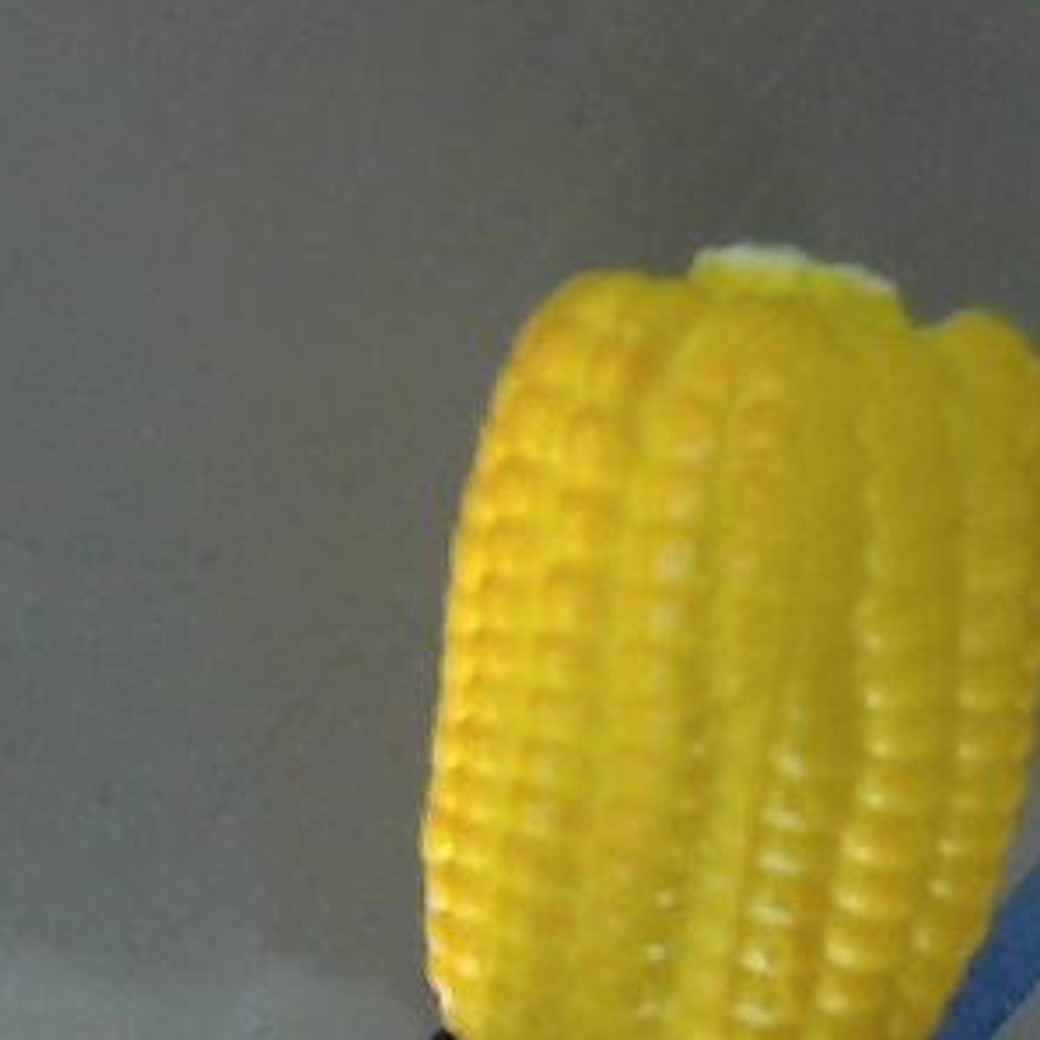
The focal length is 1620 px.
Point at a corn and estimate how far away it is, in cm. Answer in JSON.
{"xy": [761, 537], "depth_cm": 12.3}
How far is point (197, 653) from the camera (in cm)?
16.6
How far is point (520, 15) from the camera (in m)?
0.163
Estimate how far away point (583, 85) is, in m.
0.165
